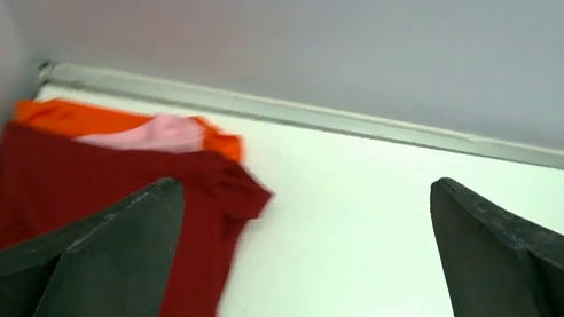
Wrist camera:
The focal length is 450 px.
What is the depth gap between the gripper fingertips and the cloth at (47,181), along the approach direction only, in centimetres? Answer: 16.3 cm
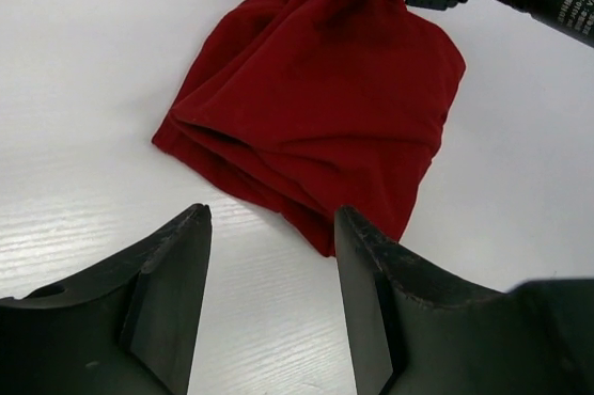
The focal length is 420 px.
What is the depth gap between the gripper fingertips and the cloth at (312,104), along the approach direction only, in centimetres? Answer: 12.6 cm
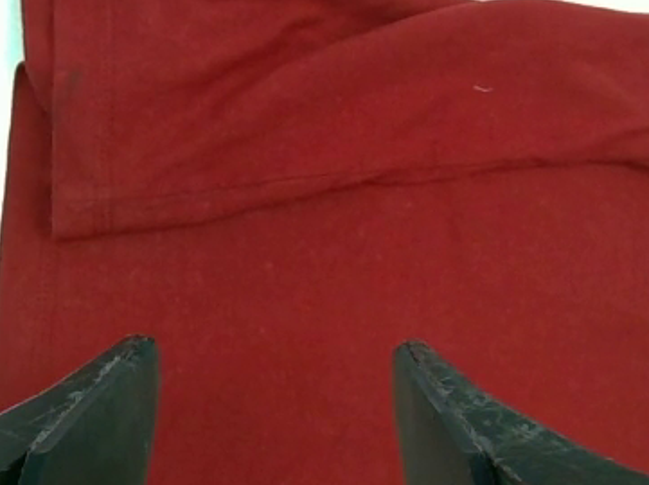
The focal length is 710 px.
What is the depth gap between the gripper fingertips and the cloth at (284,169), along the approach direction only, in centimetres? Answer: 16.5 cm
